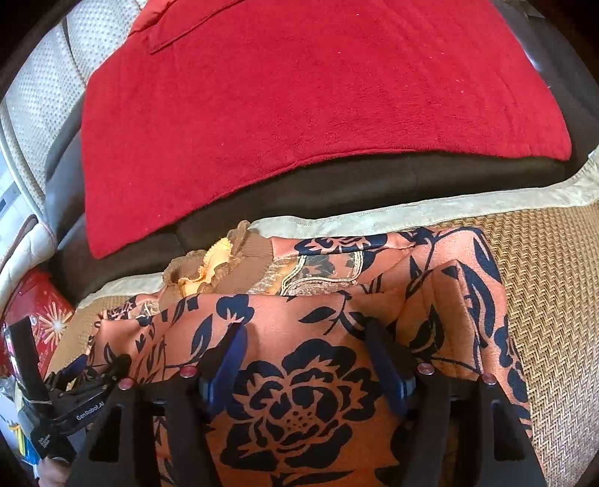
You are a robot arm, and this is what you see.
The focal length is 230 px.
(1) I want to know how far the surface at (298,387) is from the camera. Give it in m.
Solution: Looks like 0.109 metres.
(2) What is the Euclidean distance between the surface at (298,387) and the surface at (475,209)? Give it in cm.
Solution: ~23.7 centimetres
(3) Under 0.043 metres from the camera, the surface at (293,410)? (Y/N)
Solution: N
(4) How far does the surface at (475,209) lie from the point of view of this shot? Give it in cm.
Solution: Close to 19.0 centimetres.
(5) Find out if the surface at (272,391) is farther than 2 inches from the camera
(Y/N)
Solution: Y
